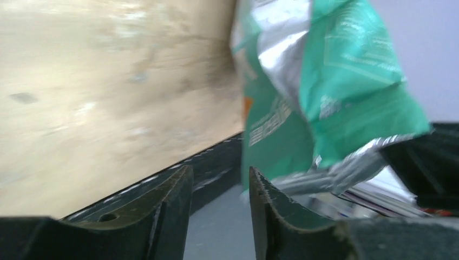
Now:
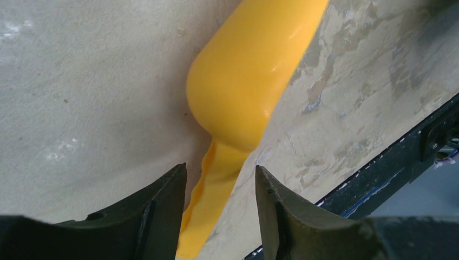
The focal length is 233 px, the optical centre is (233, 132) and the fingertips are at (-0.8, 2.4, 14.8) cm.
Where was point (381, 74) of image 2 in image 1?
[199, 76]
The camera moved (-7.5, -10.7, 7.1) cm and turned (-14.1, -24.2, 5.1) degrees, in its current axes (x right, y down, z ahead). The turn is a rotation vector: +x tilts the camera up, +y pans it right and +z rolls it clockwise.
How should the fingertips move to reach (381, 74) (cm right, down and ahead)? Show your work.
In image 1: (199, 76)
Lens distortion: small
Corrected for the turn = (199, 76) rotated by (14.1, 24.2, -5.1) degrees = (293, 6)
Parallax in x = 293 - 381 = -88 px
Pixels from centre = 293 - 233 = 60 px
Depth = (focal length * move right - pixels from centre * move ahead) / parallax = (233 * (-7.5) - 60 * 7.1) / (-88) = (-1747.5 - 426) / (-88) = -2173.5 / (-88) = 24.7 cm
Right of the camera: about 15.9 cm
Down from the camera: about -6.2 cm
From the fingertips = (right, down, depth) - fingertips = (15.9, -6.2, 24.7) - (-0.8, 2.4, 14.8) = (16.7, -8.6, 9.9) cm
Between the fingers? no
